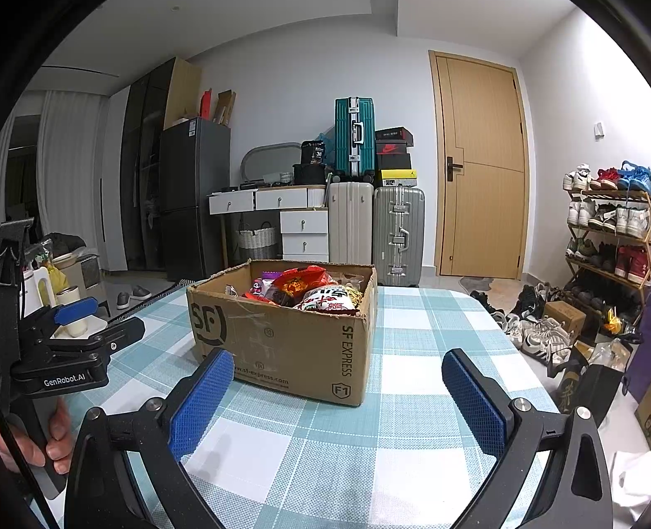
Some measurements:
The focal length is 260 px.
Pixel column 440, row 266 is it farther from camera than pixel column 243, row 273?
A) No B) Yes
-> B
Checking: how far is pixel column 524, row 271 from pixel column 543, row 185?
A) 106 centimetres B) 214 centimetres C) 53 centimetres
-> A
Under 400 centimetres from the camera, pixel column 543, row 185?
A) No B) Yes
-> B
